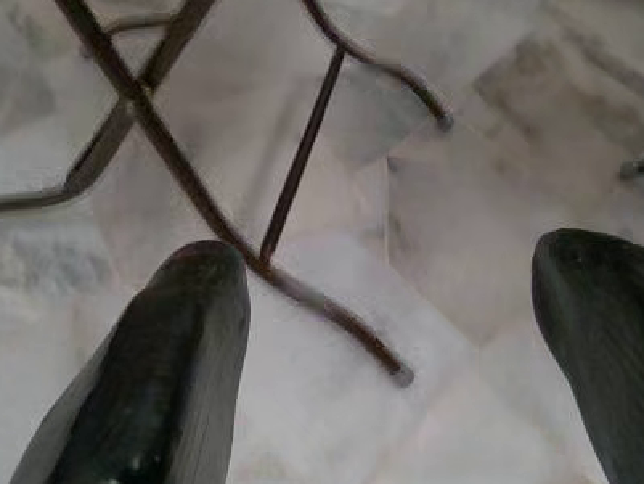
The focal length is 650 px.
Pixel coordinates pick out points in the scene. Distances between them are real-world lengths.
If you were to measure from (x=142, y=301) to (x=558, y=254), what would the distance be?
5.9 cm

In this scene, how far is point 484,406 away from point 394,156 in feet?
1.34

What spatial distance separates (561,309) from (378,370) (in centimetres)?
74.5

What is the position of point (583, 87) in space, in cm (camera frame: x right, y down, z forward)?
(48.3, -28.3, 118.3)

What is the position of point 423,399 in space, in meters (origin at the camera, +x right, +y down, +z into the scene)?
(0.125, 0.193, 0.805)

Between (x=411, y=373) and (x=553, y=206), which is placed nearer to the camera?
(x=411, y=373)

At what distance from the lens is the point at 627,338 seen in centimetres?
7.5

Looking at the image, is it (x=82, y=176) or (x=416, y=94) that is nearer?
(x=82, y=176)

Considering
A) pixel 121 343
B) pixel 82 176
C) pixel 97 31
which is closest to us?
pixel 121 343

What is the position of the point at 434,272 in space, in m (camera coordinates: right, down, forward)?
(0.158, 0.044, 0.911)

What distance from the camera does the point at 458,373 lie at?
83.0cm

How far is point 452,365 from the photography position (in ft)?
2.74

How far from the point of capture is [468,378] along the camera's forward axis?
32.62 inches

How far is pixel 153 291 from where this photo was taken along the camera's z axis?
0.08 metres

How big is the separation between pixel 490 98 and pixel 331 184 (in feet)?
1.18

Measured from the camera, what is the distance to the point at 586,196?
1.01 m

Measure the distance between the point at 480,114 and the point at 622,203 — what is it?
0.883 ft

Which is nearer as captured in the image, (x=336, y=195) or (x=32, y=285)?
(x=32, y=285)

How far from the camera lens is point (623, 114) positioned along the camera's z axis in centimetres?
114.8

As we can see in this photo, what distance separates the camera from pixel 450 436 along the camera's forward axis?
2.567 ft

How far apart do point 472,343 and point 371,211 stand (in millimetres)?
239

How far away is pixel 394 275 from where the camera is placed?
2.958 feet

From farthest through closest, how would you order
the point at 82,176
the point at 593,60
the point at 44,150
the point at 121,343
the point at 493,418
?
the point at 593,60, the point at 44,150, the point at 493,418, the point at 82,176, the point at 121,343
